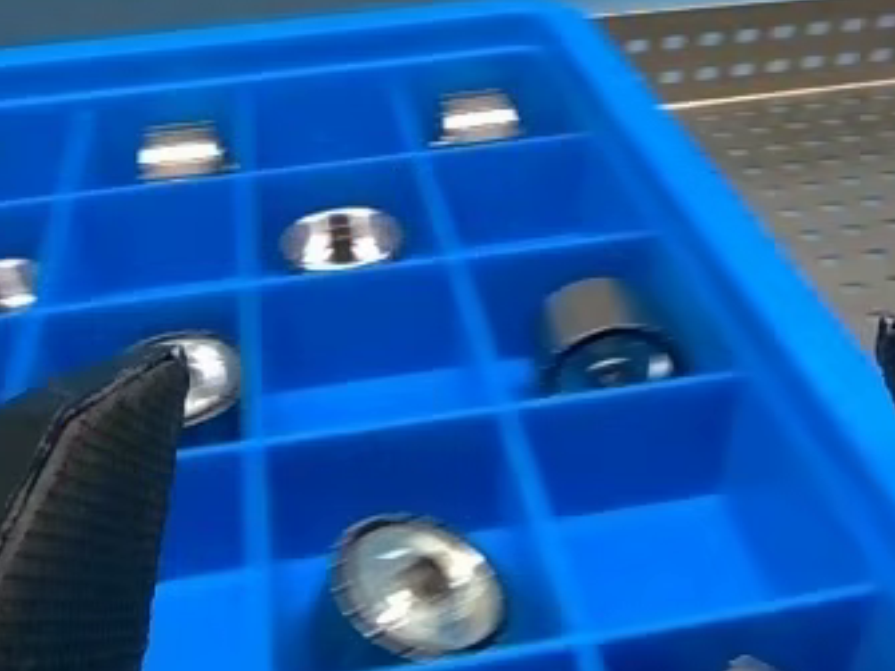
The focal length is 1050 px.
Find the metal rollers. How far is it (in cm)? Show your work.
Location: (412, 584)
Opposite edges: (335, 589), (503, 589)
Apparent size = 503 - 335 = 168 px
Real size ~ 3.1 cm
Distance = focal length * real size / apparent size = 1050 * 3.1 / 168 = 19.4 cm
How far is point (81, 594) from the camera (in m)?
0.076
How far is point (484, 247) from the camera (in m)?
0.319
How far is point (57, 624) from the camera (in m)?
0.072
